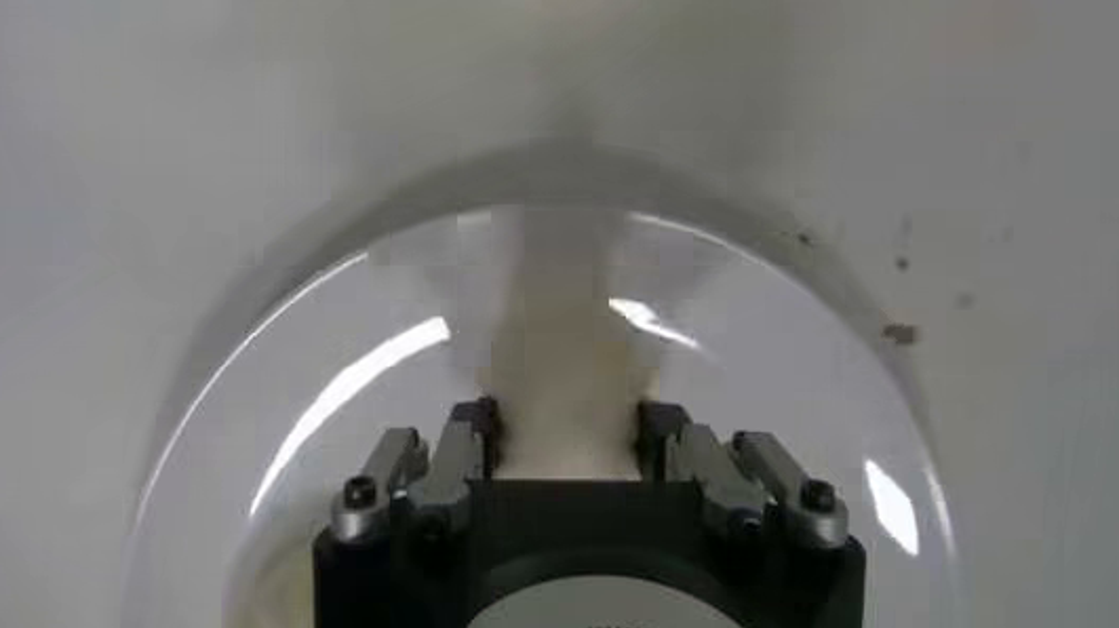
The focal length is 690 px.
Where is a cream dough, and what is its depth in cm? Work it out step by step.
Location: (565, 388)
Opposite edges: (492, 344), (637, 344)
Size in the image = 637 − 492 = 145 px
Actual size ≈ 5.8 cm
Distance from the camera = focal length × actual size ÷ size in the image = 690 × 5.8 ÷ 145 = 27.6 cm
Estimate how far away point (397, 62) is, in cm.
27.7
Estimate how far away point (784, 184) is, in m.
0.290
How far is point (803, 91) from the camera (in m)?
0.290
